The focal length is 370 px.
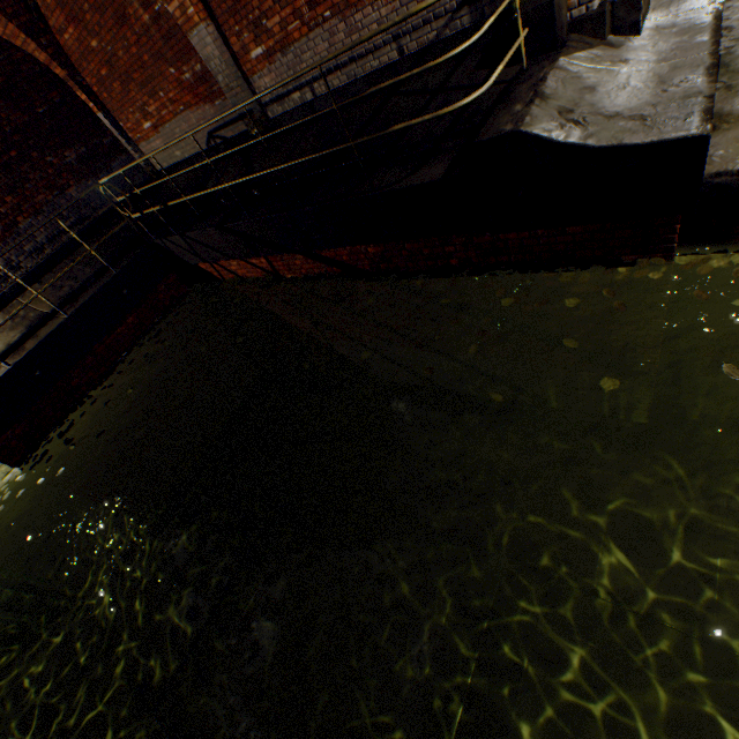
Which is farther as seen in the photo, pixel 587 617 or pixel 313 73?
pixel 313 73

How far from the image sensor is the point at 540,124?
3211 mm

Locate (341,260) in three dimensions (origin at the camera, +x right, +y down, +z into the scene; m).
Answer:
(-0.44, -1.70, 5.75)

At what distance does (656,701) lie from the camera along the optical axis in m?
4.51

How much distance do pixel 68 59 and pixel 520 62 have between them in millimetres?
9698

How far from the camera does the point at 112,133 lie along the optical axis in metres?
9.11

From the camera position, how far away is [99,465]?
306 inches

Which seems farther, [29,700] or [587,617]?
[29,700]

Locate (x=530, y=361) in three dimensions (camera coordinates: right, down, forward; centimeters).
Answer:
(245, -11, 561)

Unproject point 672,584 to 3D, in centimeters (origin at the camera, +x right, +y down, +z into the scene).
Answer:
(402, 285, 490)

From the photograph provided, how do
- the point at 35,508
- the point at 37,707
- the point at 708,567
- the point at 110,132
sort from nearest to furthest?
1. the point at 708,567
2. the point at 37,707
3. the point at 110,132
4. the point at 35,508

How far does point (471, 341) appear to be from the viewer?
231 inches

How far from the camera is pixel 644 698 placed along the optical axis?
180 inches

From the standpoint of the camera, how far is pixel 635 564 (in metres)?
5.18

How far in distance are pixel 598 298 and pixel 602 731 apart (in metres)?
5.31

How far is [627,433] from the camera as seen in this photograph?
560cm

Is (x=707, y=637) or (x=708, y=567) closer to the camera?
(x=707, y=637)

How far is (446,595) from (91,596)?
8.99 meters

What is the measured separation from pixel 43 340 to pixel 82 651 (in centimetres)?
705

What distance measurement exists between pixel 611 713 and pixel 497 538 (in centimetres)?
232

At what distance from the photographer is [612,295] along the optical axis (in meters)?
3.50

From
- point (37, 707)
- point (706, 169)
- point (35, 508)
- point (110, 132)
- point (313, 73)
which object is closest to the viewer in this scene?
point (706, 169)

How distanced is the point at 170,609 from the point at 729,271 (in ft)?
35.2
